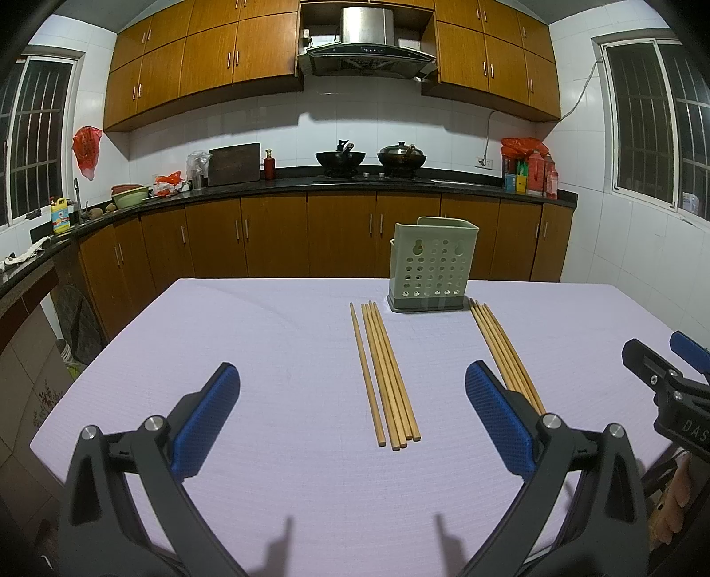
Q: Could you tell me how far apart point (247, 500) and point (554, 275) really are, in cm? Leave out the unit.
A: 238.7
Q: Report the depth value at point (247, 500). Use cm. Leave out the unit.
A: 16.0
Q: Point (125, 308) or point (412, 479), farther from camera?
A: point (125, 308)
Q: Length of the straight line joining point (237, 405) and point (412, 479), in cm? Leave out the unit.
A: 19.2
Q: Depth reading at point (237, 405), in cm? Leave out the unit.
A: 25.7
